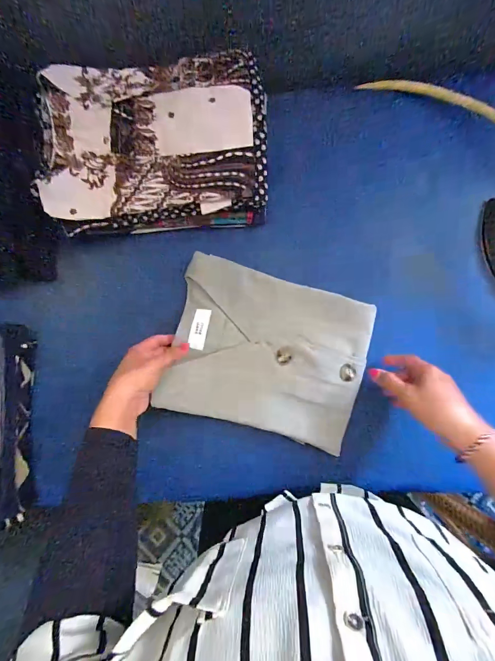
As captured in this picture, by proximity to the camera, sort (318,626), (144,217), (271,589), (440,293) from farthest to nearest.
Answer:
(440,293) → (144,217) → (271,589) → (318,626)

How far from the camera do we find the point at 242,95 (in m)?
0.433

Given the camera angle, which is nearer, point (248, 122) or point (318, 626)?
point (318, 626)

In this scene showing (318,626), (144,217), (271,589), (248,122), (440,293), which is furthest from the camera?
(440,293)

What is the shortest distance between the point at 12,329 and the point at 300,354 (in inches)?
16.72

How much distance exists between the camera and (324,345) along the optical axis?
47.3 cm

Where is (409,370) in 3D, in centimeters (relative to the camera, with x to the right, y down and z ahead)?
(21.6, 5.3, 41.5)

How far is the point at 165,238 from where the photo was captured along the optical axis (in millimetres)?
504

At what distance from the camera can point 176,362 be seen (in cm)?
44.2

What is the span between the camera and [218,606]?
0.673ft

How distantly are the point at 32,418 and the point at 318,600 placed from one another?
484 millimetres

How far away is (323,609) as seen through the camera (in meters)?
0.188

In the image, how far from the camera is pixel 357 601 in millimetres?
190

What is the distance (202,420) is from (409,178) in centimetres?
51.1

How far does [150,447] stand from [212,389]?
11.2 centimetres

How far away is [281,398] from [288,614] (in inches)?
11.41

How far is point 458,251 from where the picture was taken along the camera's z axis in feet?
1.649

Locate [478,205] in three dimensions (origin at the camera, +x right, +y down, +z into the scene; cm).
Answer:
(36.4, -19.7, 49.1)

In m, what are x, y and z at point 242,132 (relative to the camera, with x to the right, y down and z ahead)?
(-0.007, -0.274, 0.432)

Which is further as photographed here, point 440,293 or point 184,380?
point 440,293

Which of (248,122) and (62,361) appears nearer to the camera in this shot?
(248,122)

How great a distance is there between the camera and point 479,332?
0.523 meters

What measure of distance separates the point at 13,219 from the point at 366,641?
55.9 cm
